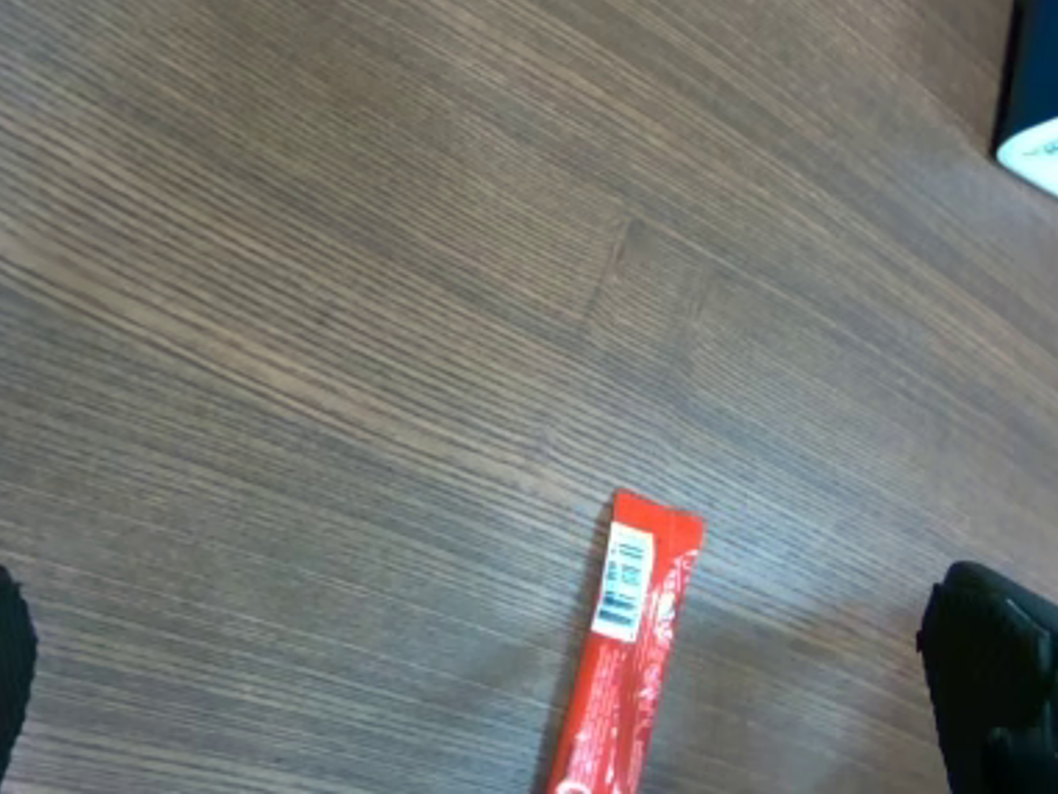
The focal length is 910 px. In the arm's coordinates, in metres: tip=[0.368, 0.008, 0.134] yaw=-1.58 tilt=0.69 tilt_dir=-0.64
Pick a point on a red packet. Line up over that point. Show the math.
Red packet: pixel (656, 531)
Spot straight below the gripper: (220, 472)
Offset right in the image ~ 0.135 m
Offset up in the image ~ -0.024 m
Image right, in the arm's axes = (cos(yaw), sin(yaw)) = (cos(-1.58), sin(-1.58)) = (-0.009, -1.000)
Image up, in the arm's axes = (-sin(yaw), cos(yaw)) = (1.000, -0.009)
Move = offset right * image right + offset up * image up = 0.135 * (-0.009, -1.000) + (-0.024) * (1.000, -0.009) = (-0.025, -0.135) m
Goal = tip + move = (0.368, 0.008) + (-0.025, -0.135) = (0.343, -0.127) m
Length of the move = sqrt((-0.025)**2 + (-0.135)**2) = 0.137 m
Lined up before the move (within 0.02 m)? 0.137 >= 0.02, so no
